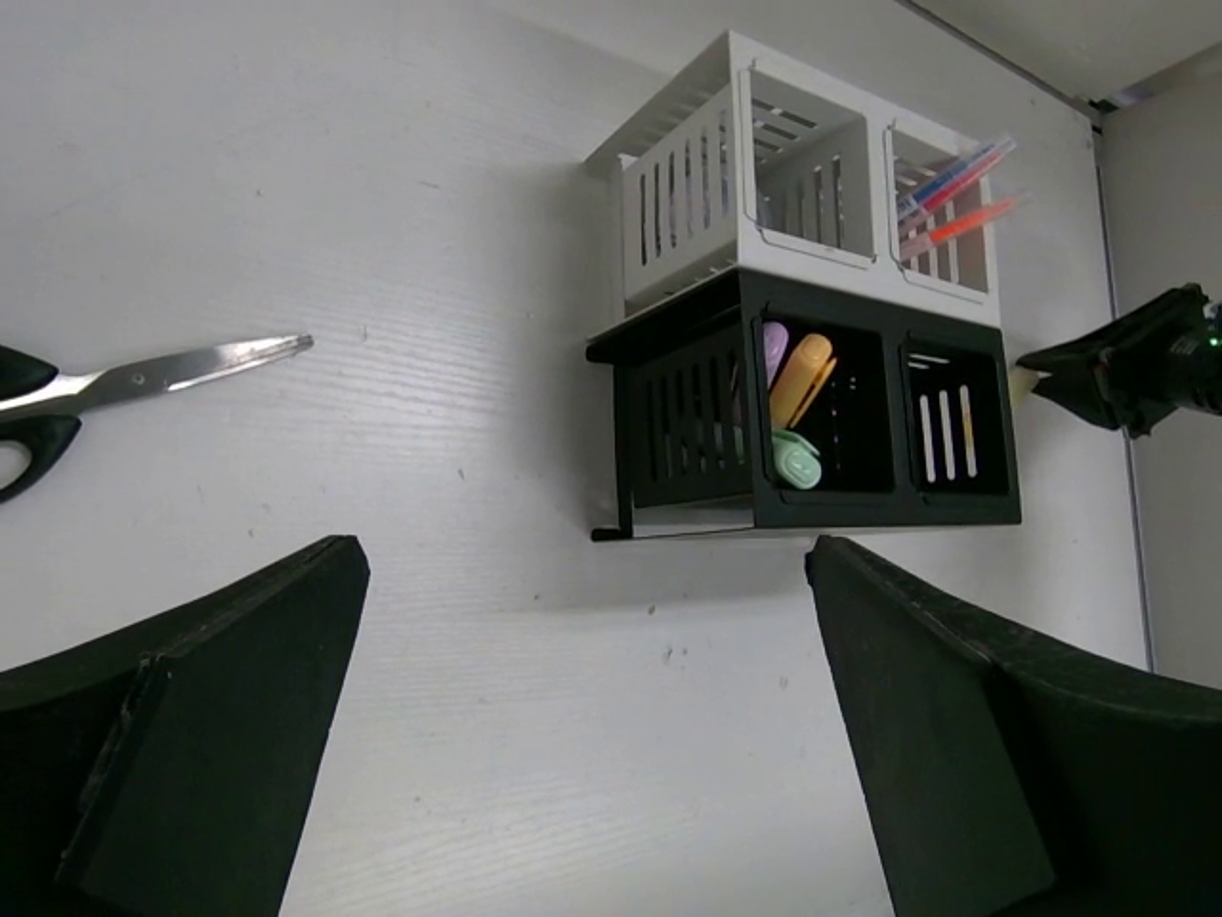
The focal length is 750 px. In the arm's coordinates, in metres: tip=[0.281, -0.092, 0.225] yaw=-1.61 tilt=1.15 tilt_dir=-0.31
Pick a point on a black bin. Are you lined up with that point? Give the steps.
Black bin: pixel (909, 428)
Going straight down, the gripper lands at: (351, 583)
Offset right in the picture: about 0.220 m
Offset up in the picture: about 0.070 m
Picture right, in the arm's axes = (cos(yaw), sin(yaw)) = (cos(-1.61), sin(-1.61)) = (-0.039, -0.999)
Picture up, in the arm's axes = (-sin(yaw), cos(yaw)) = (0.999, -0.039)
Move = offset right * picture right + offset up * picture up = 0.220 * (-0.039, -0.999) + 0.070 * (0.999, -0.039) = (0.061, -0.223) m
Goal = tip + move = (0.281, -0.092) + (0.061, -0.223) = (0.342, -0.315) m
Length of the move = sqrt(0.061^2 + (-0.223)^2) = 0.231 m
Lined up (within 0.02 m)? 0.231 >= 0.02, so no
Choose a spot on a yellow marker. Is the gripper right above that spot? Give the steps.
Yellow marker: pixel (812, 362)
Going straight down, the gripper lands at: (351, 583)
Offset right in the picture: about 0.161 m
Offset up in the picture: about 0.093 m
Picture right, in the arm's axes = (cos(yaw), sin(yaw)) = (cos(-1.61), sin(-1.61)) = (-0.039, -0.999)
Picture up, in the arm's axes = (-sin(yaw), cos(yaw)) = (0.999, -0.039)
Move = offset right * picture right + offset up * picture up = 0.161 * (-0.039, -0.999) + 0.093 * (0.999, -0.039) = (0.087, -0.164) m
Goal = tip + move = (0.281, -0.092) + (0.087, -0.164) = (0.368, -0.256) m
Length of the move = sqrt(0.087^2 + (-0.164)^2) = 0.186 m
Lined up (within 0.02 m)? 0.186 >= 0.02, so no
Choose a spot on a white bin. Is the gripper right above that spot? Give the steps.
White bin: pixel (804, 161)
Going straight down, the gripper lands at: (351, 583)
Offset right in the picture: about 0.198 m
Offset up in the picture: about 0.219 m
Picture right, in the arm's axes = (cos(yaw), sin(yaw)) = (cos(-1.61), sin(-1.61)) = (-0.039, -0.999)
Picture up, in the arm's axes = (-sin(yaw), cos(yaw)) = (0.999, -0.039)
Move = offset right * picture right + offset up * picture up = 0.198 * (-0.039, -0.999) + 0.219 * (0.999, -0.039) = (0.211, -0.206) m
Goal = tip + move = (0.281, -0.092) + (0.211, -0.206) = (0.492, -0.298) m
Length of the move = sqrt(0.211^2 + (-0.206)^2) = 0.295 m
Lined up (within 0.02 m)? 0.295 >= 0.02, so no
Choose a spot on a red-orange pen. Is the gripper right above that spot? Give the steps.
Red-orange pen: pixel (923, 243)
Going straight down, the gripper lands at: (351, 583)
Offset right in the picture: about 0.269 m
Offset up in the picture: about 0.185 m
Picture right, in the arm's axes = (cos(yaw), sin(yaw)) = (cos(-1.61), sin(-1.61)) = (-0.039, -0.999)
Picture up, in the arm's axes = (-sin(yaw), cos(yaw)) = (0.999, -0.039)
Move = offset right * picture right + offset up * picture up = 0.269 * (-0.039, -0.999) + 0.185 * (0.999, -0.039) = (0.174, -0.276) m
Goal = tip + move = (0.281, -0.092) + (0.174, -0.276) = (0.455, -0.368) m
Length of the move = sqrt(0.174^2 + (-0.276)^2) = 0.326 m
Lined up (within 0.02 m)? 0.326 >= 0.02, so no
